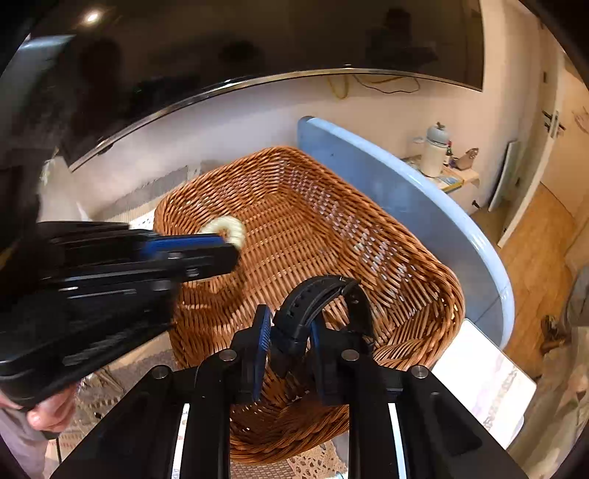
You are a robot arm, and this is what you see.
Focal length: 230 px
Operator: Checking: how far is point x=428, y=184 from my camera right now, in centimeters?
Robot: 18.4 cm from the camera.
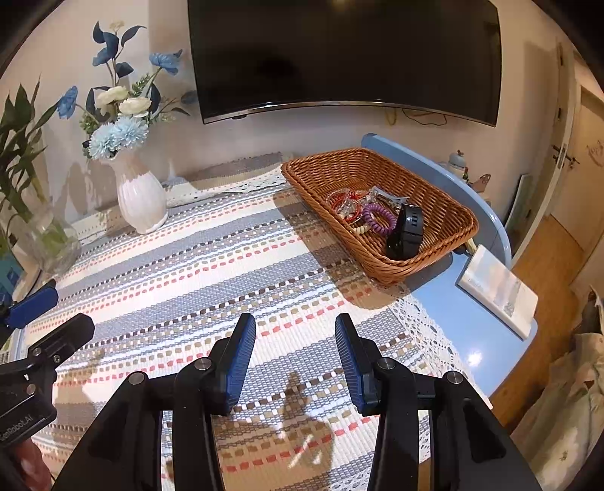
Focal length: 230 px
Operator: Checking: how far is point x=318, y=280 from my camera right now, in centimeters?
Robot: 28.1 cm from the camera.
